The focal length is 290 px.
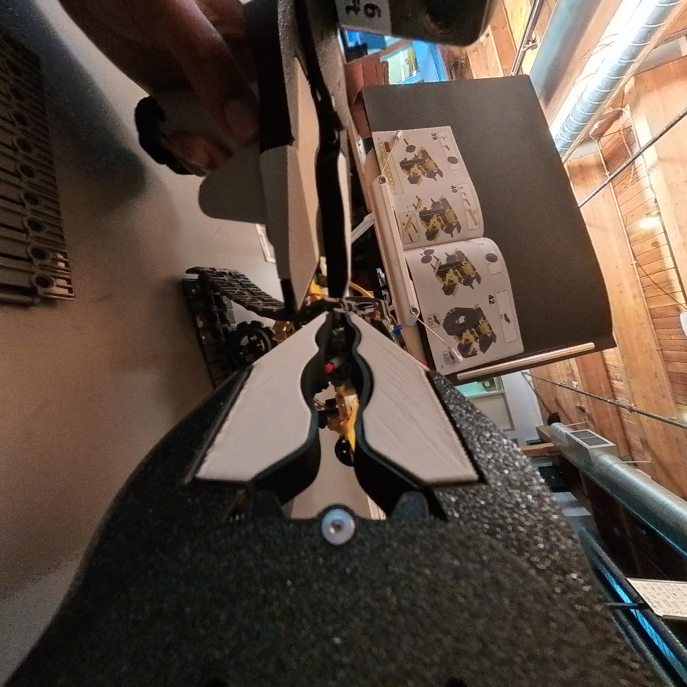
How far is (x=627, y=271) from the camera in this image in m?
3.529

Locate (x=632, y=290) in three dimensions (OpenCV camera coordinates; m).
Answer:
(3.531, -0.644, 3.518)

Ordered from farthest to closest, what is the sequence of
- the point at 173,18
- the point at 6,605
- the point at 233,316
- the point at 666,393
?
the point at 666,393
the point at 233,316
the point at 173,18
the point at 6,605

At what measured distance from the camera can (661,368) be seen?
3.433 m

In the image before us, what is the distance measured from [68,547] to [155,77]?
21.6 centimetres

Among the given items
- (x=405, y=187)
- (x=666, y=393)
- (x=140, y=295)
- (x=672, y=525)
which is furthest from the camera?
(x=666, y=393)

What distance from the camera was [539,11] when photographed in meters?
3.488

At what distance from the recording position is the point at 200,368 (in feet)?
0.642

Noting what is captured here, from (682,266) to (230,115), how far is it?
3.878 m

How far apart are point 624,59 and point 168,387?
139.56 inches

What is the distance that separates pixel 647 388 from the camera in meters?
3.499

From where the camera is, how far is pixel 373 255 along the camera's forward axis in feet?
6.104

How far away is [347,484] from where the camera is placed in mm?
395

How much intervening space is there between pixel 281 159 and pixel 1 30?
5.43 inches

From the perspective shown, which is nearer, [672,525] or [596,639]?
[596,639]

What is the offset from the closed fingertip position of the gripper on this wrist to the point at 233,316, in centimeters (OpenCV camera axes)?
(-9.1, -0.8, 8.5)

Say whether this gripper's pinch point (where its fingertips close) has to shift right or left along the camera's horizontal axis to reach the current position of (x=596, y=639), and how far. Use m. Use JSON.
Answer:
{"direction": "right", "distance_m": 0.037}

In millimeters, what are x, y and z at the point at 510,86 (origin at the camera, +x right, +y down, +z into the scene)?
(269, -414, 464)

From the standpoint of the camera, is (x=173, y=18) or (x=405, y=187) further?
(x=405, y=187)

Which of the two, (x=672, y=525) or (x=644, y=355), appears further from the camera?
(x=644, y=355)

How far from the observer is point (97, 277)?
0.145 m

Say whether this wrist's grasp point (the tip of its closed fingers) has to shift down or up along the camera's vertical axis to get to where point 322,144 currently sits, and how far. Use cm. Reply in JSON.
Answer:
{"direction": "up", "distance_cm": 10.4}

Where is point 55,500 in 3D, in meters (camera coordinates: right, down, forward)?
(-0.111, 0.060, 0.111)

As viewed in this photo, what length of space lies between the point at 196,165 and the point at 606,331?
54.1 centimetres

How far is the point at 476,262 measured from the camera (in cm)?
39.3

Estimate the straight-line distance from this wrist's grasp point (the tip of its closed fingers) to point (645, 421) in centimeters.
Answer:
511.8

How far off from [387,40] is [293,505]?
241.69 inches
